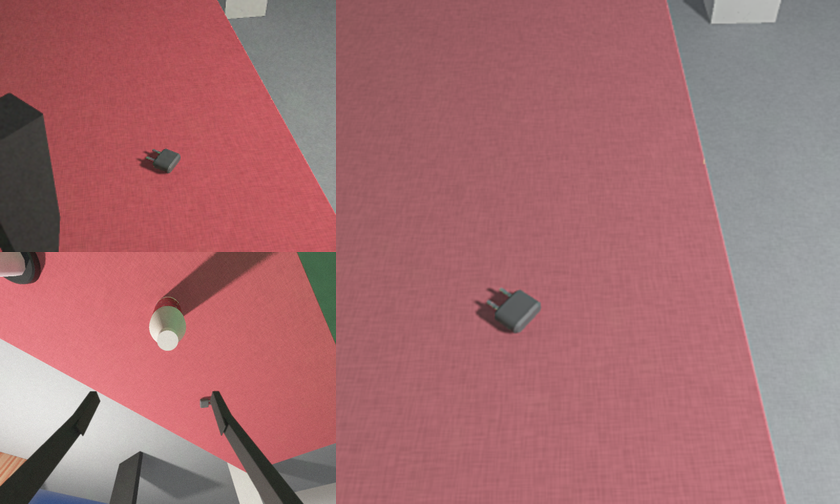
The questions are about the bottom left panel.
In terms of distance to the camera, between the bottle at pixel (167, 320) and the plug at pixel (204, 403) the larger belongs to the plug.
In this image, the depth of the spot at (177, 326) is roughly 22.3 cm.
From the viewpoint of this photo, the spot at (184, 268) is 30.5 cm away.
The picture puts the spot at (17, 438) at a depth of 199.2 cm.
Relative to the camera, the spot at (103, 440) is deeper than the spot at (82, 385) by 58.8 cm.
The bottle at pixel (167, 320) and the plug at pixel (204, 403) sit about 37.4 cm from each other.
